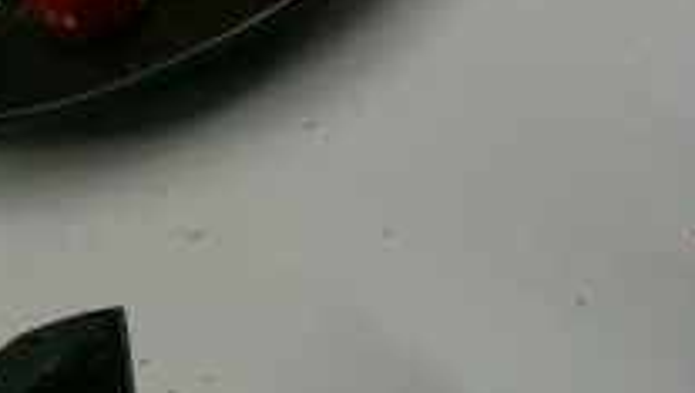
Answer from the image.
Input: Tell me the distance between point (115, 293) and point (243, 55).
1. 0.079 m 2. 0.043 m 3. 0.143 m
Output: 1
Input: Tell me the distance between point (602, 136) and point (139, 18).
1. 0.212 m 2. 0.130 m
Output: 2
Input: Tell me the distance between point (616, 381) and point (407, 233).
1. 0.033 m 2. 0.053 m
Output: 2
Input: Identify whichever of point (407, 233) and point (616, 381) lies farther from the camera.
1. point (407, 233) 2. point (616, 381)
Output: 1
